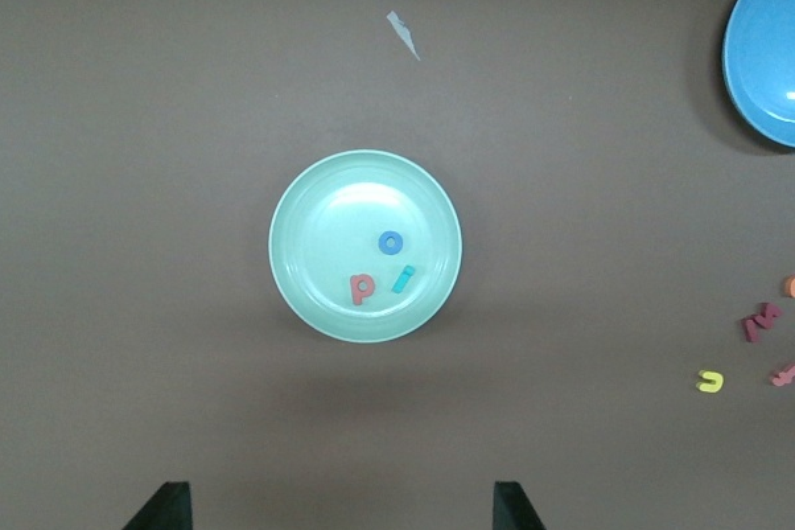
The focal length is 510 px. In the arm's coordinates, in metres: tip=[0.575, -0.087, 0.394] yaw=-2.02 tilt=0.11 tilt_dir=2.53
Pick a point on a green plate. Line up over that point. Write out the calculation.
Green plate: pixel (365, 230)
Where the gripper would land: (373, 285)
Offset right in the image ≈ -0.008 m
Offset up in the image ≈ 0.057 m
Image right, in the arm's axes = (cos(yaw), sin(yaw)) = (cos(-2.02), sin(-2.02)) = (-0.434, -0.901)
Image up, in the arm's axes = (-sin(yaw), cos(yaw)) = (0.901, -0.434)
Move = offset right × image right + offset up × image up = -0.008 × (-0.434, -0.901) + 0.057 × (0.901, -0.434) = (0.055, -0.018) m
Target = tip + move = (0.575, -0.087) + (0.055, -0.018) = (0.630, -0.105) m
Length of the move = √(0.055² + (-0.018)²) = 0.058 m
Lined up before the move (within 0.02 m)? 0.058 ≥ 0.02, so no
